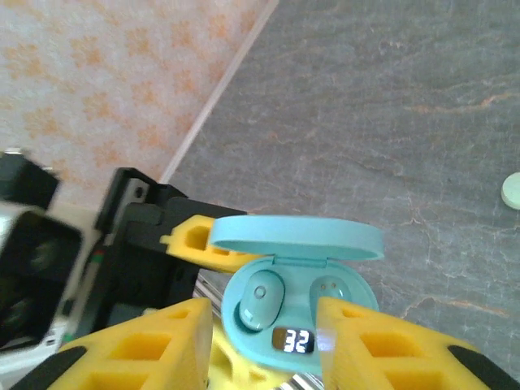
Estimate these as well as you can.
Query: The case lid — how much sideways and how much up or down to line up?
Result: Right: 0.2 in, up: 0.8 in.
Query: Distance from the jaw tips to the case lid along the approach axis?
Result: 0.3 in.
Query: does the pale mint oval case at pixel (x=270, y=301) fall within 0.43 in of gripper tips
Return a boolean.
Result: False
